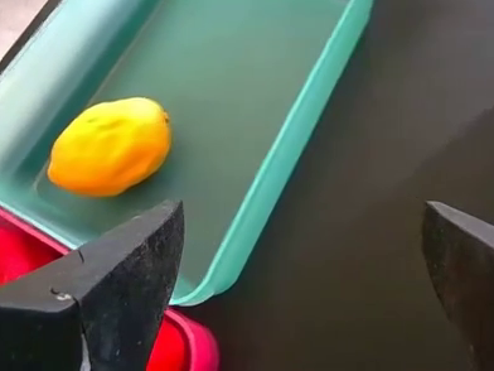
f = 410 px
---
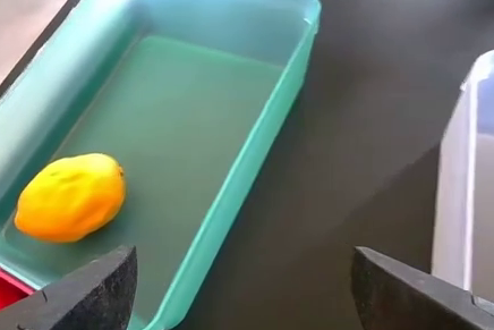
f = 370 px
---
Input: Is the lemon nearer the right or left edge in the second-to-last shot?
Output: left
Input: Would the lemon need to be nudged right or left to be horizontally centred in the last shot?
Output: right
